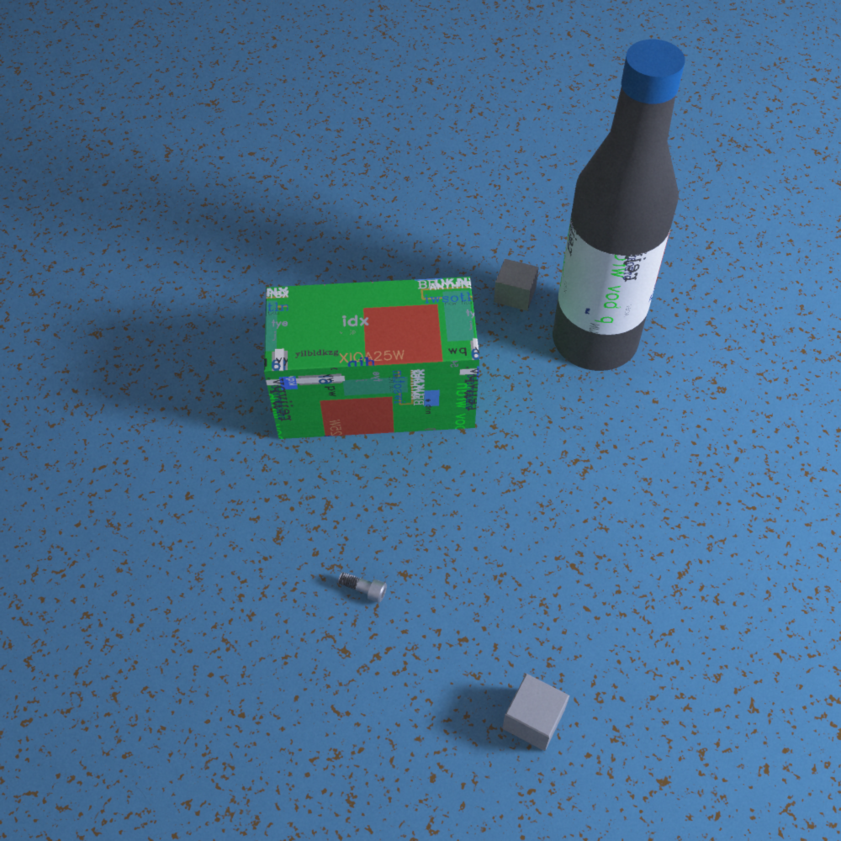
The block at (x=535, y=711) has a depth from the camera of fifty-six centimetres.
From the lens, the bottle at (x=621, y=217) is about sixty centimetres away.
From the lens, the bolt at (x=364, y=586) is about sixty-two centimetres away.
Looking through the camera, the spot at (x=388, y=404) is about sixty-six centimetres away.
The distance from the camera to the spot at (x=478, y=318) exceeds that to the box at (x=372, y=357) by eleven centimetres.
Out of the spot at (x=508, y=170) and the spot at (x=623, y=713), the one further from the camera is the spot at (x=508, y=170).
The spot at (x=432, y=736) sits fifty-eight centimetres from the camera.
Relative to the camera, the spot at (x=56, y=349) sits at a depth of seventy-three centimetres.
